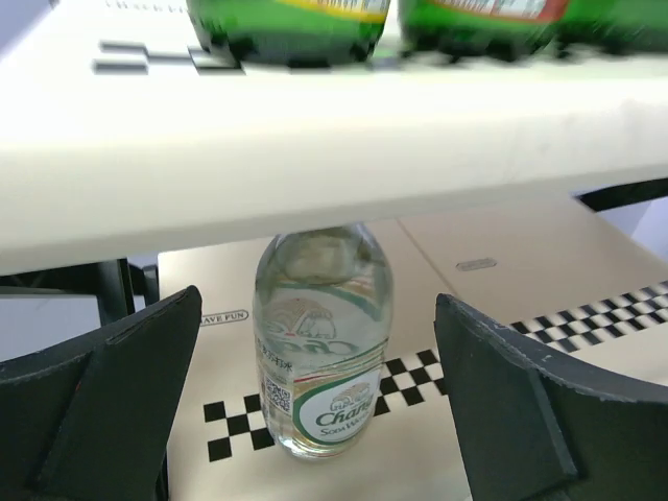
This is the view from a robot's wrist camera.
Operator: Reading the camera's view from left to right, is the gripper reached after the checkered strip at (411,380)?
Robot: No
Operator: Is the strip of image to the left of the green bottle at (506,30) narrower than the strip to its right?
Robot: No
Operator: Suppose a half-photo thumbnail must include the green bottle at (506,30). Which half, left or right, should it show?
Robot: Right
